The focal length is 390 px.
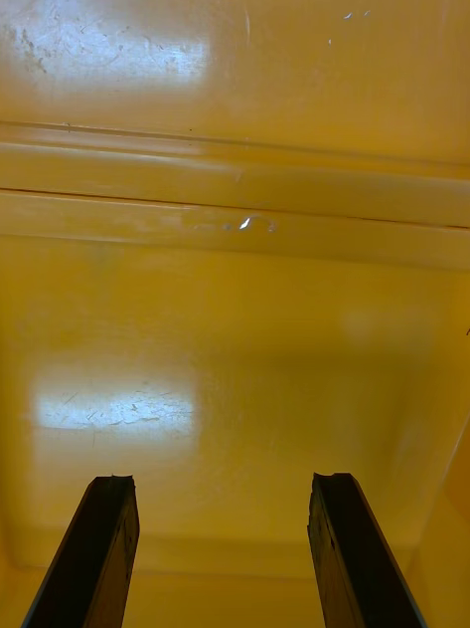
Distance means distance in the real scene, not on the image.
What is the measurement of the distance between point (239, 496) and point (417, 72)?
260 mm

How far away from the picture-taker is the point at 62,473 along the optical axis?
254mm

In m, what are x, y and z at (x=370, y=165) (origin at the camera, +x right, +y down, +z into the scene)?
(0.061, -0.067, 0.176)

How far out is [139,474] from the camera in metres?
0.256

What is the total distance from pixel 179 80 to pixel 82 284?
10.9 cm

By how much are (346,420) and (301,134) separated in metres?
0.166

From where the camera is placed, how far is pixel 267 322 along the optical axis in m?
0.214

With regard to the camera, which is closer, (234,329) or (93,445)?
(234,329)

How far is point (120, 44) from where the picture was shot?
0.160 m

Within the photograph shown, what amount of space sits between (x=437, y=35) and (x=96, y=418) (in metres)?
0.259

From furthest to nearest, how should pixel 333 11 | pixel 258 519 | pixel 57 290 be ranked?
pixel 258 519 > pixel 57 290 > pixel 333 11

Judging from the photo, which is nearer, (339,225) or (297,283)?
(339,225)

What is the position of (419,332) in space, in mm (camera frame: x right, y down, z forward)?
(103, 10, 220)

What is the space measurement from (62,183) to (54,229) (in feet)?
0.052

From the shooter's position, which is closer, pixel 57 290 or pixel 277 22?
pixel 277 22

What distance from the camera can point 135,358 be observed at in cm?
22.1

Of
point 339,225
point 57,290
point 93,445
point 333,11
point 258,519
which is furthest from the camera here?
point 258,519

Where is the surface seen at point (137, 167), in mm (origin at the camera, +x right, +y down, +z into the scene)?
(-31, -47, 122)

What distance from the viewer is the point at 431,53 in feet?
0.539

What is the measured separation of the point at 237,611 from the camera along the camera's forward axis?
11.44 inches

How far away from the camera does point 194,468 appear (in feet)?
0.837

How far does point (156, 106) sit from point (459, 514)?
0.968ft

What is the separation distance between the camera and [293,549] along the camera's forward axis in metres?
0.290
